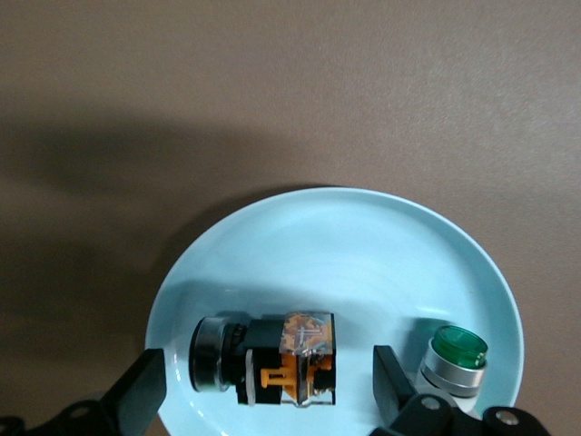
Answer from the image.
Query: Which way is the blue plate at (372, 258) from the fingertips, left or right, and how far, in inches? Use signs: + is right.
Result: +1.9
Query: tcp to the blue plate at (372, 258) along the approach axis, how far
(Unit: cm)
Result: 1.3
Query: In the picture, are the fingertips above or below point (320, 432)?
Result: above
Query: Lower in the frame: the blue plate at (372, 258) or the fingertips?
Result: the fingertips
